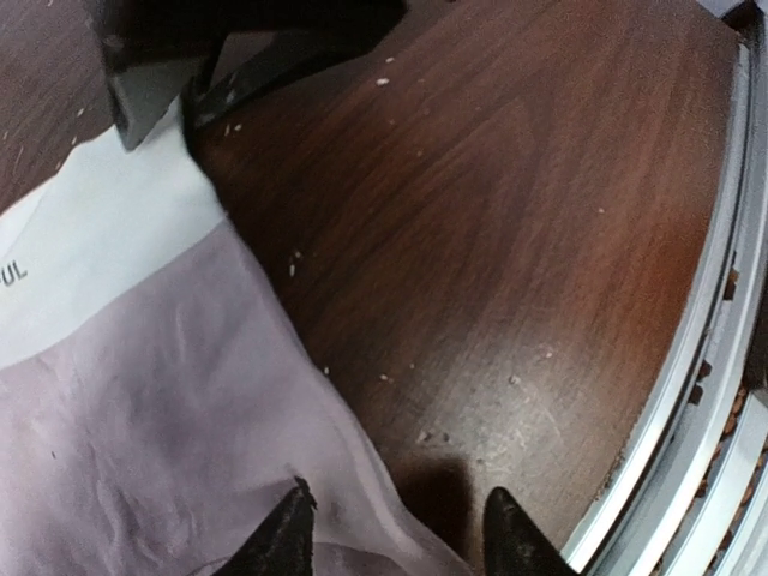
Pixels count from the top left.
The approach-axis offset between the TCP and the lilac cloth @ (144, 420) is 16mm.
The lilac cloth @ (144, 420) is positioned to the gripper's left.
